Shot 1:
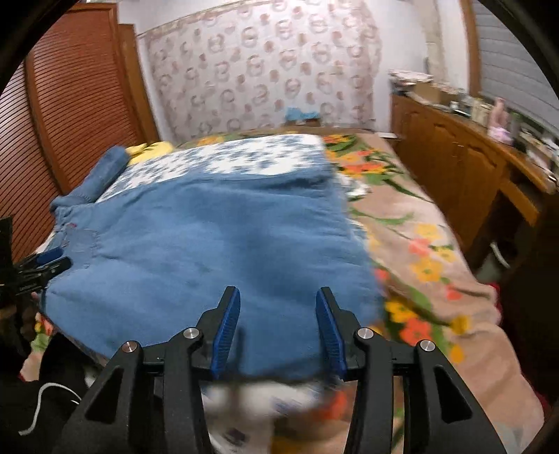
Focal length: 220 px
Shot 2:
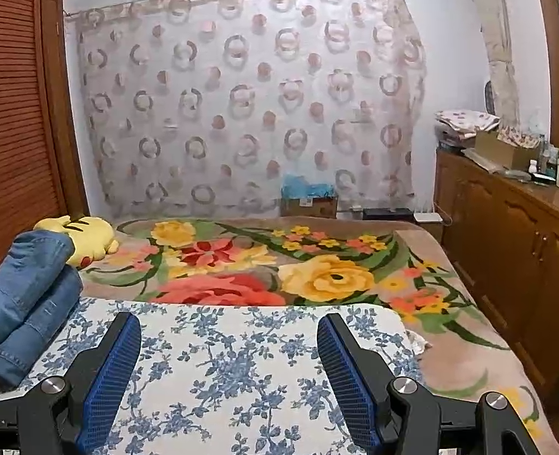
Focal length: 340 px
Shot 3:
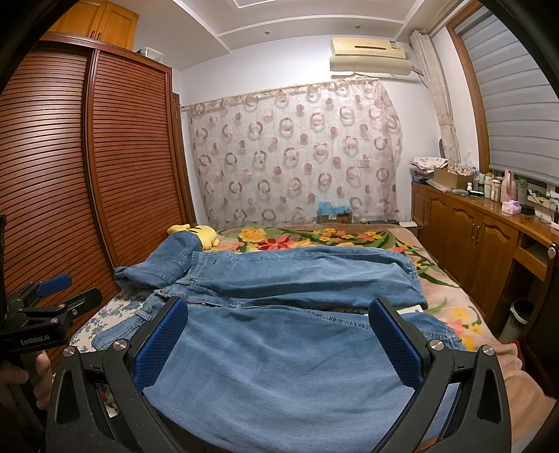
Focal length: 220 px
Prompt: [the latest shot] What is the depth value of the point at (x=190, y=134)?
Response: 2.110 meters

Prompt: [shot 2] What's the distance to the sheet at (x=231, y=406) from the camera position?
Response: 0.315 meters

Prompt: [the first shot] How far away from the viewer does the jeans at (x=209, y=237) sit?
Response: 0.222 meters

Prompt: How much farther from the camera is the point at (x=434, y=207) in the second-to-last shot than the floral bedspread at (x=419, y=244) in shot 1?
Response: 1.706 meters

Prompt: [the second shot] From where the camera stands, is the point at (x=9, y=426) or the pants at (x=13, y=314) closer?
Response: the point at (x=9, y=426)

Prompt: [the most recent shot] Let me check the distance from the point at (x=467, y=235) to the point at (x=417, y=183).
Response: 0.944 meters

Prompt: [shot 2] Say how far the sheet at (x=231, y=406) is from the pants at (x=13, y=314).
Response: 0.292 meters

